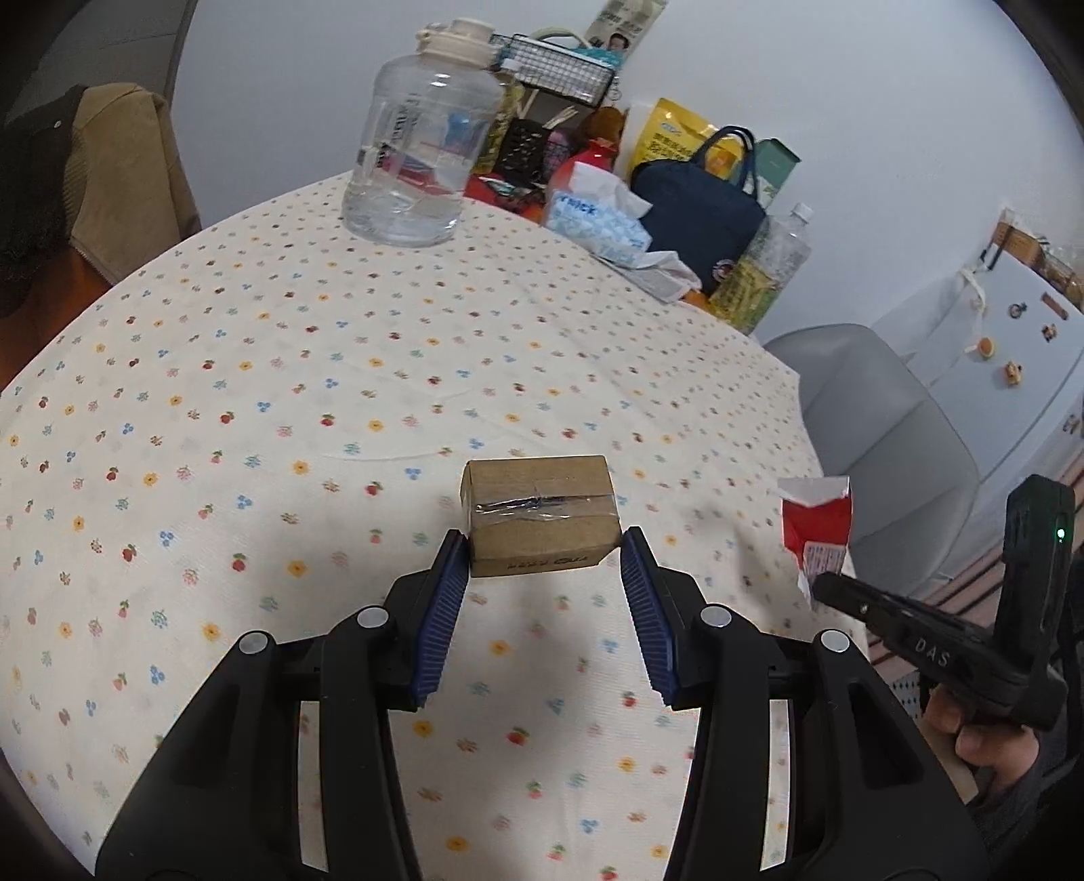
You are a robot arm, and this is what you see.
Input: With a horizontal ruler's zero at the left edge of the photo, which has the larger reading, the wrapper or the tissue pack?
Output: The wrapper.
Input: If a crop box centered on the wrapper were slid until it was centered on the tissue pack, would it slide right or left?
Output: Left.
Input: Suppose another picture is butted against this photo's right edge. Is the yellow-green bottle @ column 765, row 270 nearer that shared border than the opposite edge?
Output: Yes.
